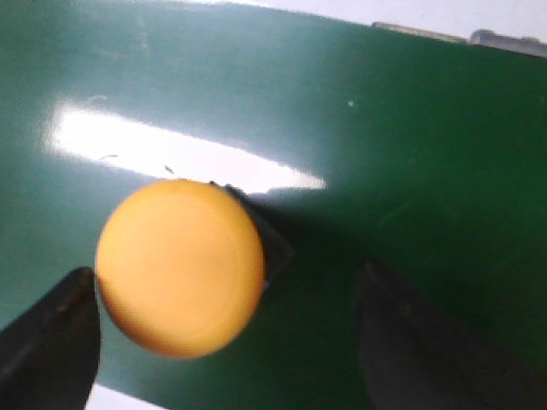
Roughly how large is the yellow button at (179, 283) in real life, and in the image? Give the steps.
Physical size ~ 3.6 cm
Opposite edges: (179, 180), (179, 356)
Size in the image = 356 - 180 = 176 px
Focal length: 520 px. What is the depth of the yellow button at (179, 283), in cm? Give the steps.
Distance = focal length * physical size / size in the image = 520 * 3.6 / 176 = 10.6 cm
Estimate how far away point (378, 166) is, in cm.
18.1
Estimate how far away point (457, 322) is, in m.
0.09
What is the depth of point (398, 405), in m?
0.09
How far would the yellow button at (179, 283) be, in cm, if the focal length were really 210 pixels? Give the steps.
Distance = focal length * physical size / size in the image = 210 * 3.6 / 176 = 4.3 cm
